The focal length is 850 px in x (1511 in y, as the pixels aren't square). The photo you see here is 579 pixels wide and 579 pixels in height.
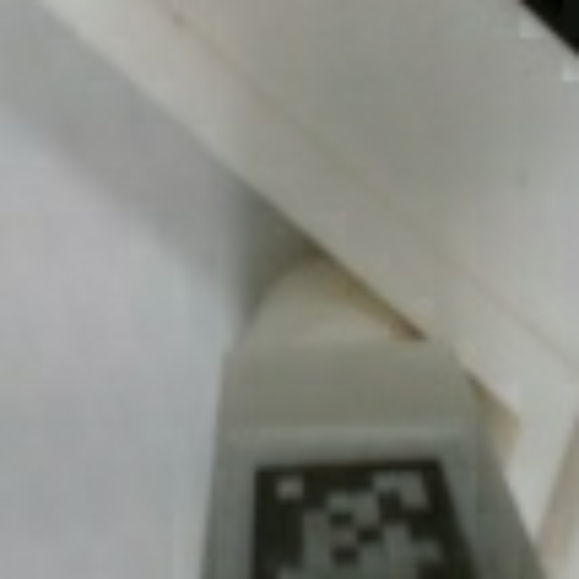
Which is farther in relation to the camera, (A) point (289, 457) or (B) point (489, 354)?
(B) point (489, 354)

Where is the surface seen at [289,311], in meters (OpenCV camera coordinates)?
(0.000, 0.002, 0.120)

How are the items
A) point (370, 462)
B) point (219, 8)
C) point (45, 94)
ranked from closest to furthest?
point (370, 462) < point (219, 8) < point (45, 94)

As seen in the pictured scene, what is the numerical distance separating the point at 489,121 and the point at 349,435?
0.113 ft

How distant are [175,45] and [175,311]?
34 millimetres

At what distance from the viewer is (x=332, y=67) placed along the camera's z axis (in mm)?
110

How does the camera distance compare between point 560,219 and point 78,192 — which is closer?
point 560,219

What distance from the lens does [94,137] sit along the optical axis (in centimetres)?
13.4

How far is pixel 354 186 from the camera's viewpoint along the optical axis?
112mm

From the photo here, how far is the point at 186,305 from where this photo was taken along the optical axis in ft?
0.45

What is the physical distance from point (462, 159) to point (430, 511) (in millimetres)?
38

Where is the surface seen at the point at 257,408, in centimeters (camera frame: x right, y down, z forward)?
(-0.4, 0.8, 9.8)

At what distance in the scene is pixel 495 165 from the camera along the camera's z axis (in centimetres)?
11.2

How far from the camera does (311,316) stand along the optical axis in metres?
0.12

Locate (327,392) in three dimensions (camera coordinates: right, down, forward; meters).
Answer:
(0.004, 0.007, 0.100)

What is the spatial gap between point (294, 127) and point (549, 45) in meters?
0.03

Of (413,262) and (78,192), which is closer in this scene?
(413,262)

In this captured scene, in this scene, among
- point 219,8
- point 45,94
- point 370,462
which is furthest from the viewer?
point 45,94

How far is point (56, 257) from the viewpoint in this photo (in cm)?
13.6

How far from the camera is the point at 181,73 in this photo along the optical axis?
110 mm

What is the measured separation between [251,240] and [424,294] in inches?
1.35

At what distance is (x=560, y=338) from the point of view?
0.11 m

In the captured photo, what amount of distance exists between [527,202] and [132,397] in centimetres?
6.5
